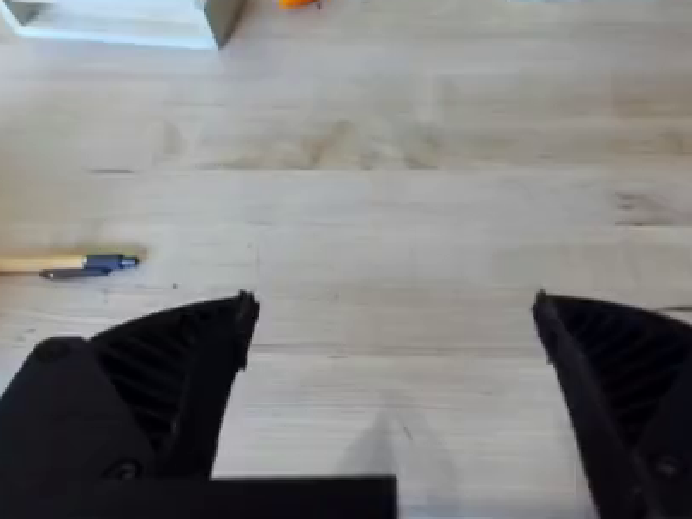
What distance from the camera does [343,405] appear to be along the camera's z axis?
368 mm

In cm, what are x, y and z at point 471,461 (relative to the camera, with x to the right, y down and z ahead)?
(6.9, 11.1, 34.3)

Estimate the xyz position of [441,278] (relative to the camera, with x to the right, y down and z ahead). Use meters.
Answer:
(0.061, 0.012, 0.395)

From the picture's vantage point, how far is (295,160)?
0.455 meters

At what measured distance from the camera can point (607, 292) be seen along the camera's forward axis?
0.375 metres

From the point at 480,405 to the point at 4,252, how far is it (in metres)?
0.338

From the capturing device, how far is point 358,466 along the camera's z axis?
351 mm

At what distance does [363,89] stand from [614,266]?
0.226m

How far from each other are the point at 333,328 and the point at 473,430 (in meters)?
0.104

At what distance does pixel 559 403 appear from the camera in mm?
349

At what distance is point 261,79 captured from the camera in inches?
19.60

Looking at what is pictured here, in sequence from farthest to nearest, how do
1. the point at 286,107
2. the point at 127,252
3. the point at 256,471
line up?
1. the point at 286,107
2. the point at 127,252
3. the point at 256,471

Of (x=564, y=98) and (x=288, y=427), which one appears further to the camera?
(x=564, y=98)

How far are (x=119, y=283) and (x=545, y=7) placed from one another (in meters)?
0.389

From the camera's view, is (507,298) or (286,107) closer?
(507,298)

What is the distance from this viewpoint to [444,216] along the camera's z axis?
41.6 cm

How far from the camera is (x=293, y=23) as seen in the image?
1.721ft

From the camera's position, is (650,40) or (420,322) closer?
(420,322)

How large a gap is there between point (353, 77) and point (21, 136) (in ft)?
0.852

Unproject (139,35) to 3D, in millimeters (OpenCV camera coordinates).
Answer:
(-170, -186, 529)

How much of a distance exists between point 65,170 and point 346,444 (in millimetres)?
294

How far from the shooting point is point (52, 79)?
1.724 feet

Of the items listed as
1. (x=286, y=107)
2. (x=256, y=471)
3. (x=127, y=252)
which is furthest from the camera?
(x=286, y=107)
